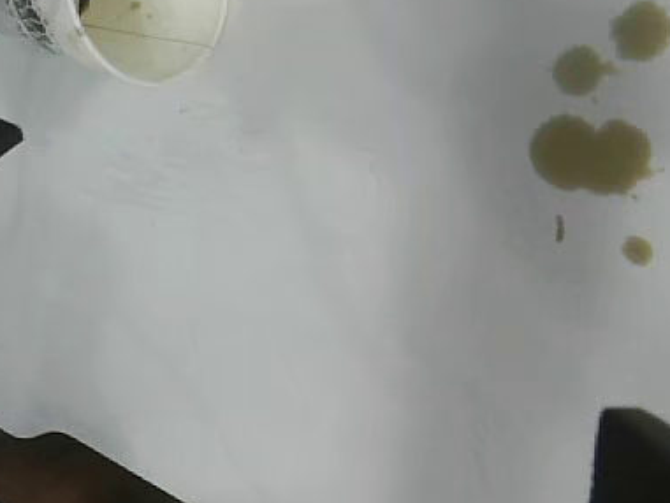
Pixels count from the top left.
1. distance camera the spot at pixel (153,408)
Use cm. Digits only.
46.4
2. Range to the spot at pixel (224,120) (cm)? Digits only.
41.5
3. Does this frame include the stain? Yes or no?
yes
